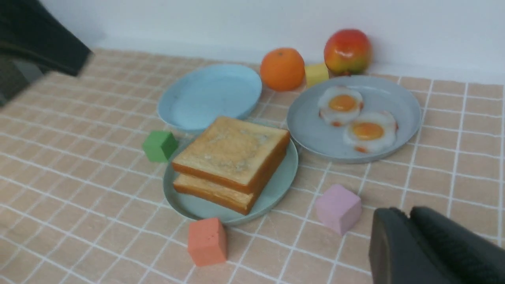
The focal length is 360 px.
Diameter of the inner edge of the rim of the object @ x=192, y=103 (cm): 18 cm
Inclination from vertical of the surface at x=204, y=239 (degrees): 90°
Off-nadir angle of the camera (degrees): 50°
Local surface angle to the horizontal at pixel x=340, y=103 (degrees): 5°
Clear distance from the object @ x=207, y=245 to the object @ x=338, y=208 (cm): 11 cm
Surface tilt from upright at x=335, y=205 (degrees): 87°
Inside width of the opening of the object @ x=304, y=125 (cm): 18 cm
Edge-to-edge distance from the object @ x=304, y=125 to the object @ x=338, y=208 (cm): 6 cm
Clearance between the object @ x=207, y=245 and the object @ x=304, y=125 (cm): 16 cm
